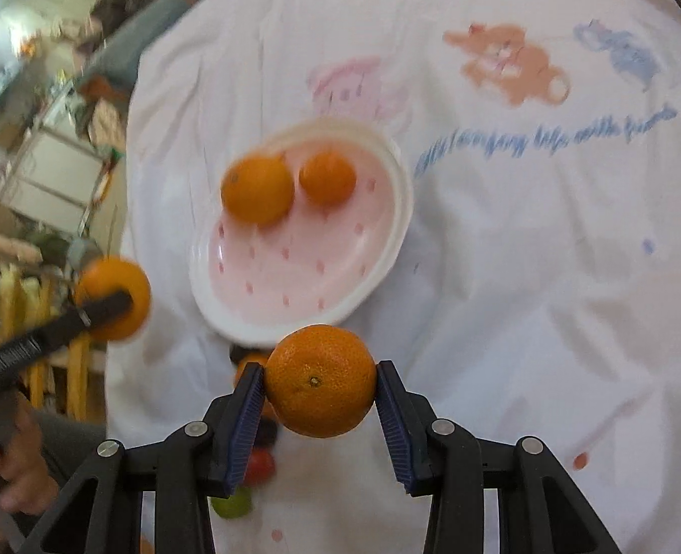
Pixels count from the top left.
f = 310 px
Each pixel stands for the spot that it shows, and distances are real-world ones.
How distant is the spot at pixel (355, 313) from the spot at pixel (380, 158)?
approximately 12 cm

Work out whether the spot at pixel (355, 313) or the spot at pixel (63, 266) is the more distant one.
the spot at pixel (63, 266)

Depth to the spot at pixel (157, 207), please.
approximately 31 cm

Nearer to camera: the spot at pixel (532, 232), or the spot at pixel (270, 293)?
the spot at pixel (532, 232)

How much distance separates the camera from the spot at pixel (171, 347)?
approximately 25 cm

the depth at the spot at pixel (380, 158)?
approximately 22 cm

